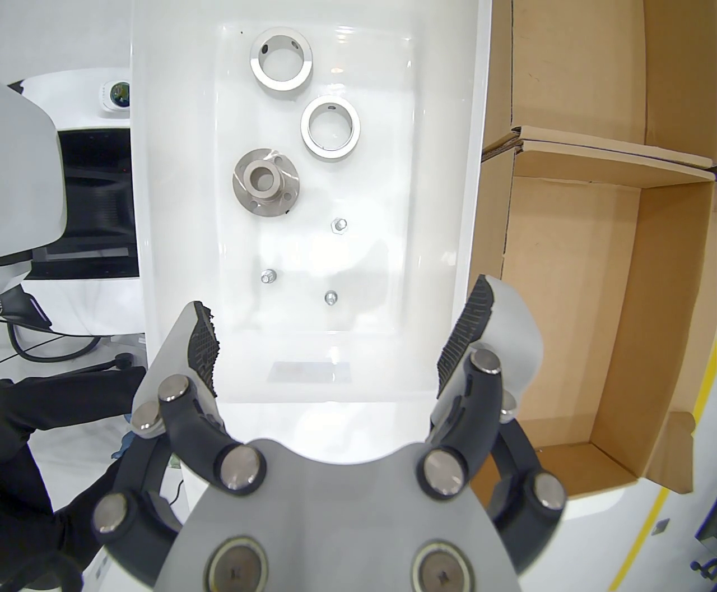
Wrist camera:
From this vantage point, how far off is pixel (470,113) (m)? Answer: 0.151 metres or so.
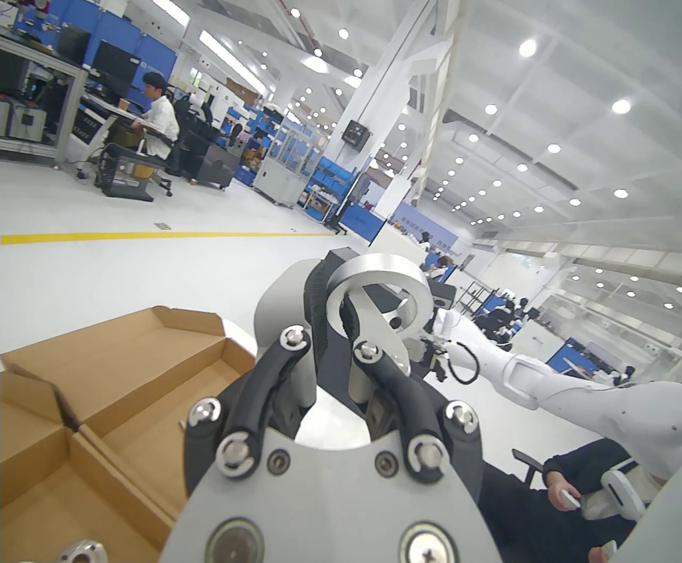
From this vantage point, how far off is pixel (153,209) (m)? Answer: 2.690 metres or so.
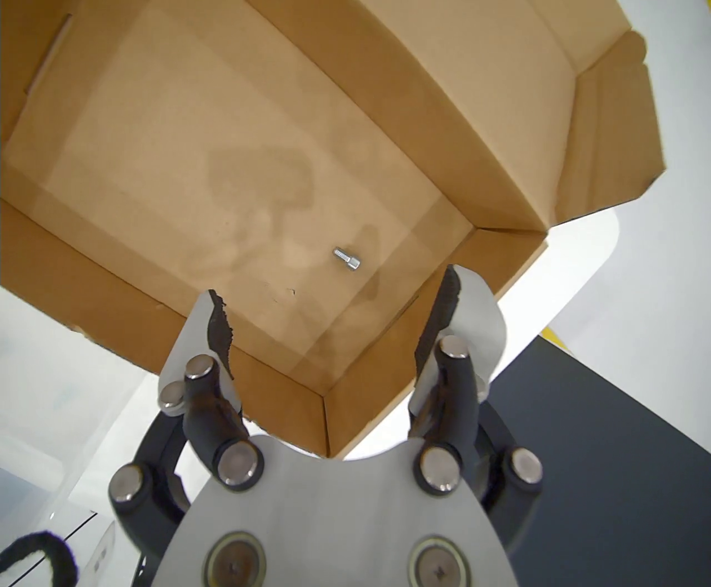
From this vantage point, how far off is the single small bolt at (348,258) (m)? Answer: 0.208 metres or so.
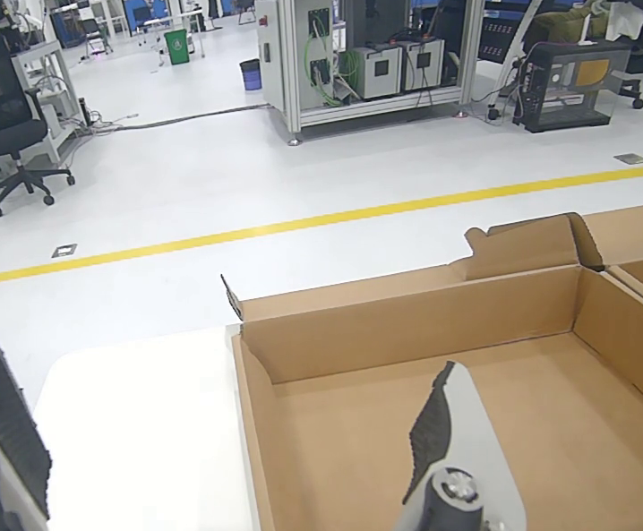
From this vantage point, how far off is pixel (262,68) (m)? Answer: 3.472 metres or so.
